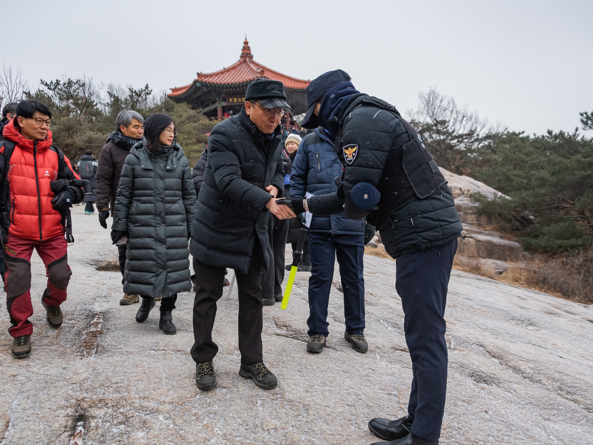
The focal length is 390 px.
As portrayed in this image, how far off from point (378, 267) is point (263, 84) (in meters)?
5.16

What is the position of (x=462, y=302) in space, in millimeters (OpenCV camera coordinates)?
(2292, 1102, 5331)

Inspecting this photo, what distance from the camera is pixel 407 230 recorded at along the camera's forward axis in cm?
194

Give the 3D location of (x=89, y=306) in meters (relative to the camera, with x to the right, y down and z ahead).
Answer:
(-2.02, 0.81, 3.89)

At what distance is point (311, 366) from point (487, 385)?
131 cm

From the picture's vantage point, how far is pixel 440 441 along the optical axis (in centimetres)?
211

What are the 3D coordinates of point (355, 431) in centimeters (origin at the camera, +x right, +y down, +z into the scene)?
(33, 115, 214)

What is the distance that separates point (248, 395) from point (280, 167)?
1509 mm

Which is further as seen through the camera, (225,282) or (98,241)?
(98,241)

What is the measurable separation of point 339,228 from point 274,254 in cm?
152

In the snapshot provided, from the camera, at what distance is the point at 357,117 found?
6.33 ft

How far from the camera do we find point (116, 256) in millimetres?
5920

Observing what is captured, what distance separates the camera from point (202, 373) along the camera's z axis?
250 cm

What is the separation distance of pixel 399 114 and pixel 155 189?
89.7 inches

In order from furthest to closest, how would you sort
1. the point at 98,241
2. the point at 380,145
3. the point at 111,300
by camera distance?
the point at 98,241 > the point at 111,300 > the point at 380,145

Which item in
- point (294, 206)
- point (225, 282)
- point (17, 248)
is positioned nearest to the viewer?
point (294, 206)

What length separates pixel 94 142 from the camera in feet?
54.7

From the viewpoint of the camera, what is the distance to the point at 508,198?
12965 millimetres

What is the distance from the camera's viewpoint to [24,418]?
2101 millimetres

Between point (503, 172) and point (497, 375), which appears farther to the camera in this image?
point (503, 172)

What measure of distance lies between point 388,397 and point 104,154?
3.45m

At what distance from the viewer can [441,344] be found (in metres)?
1.93

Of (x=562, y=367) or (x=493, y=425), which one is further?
(x=562, y=367)
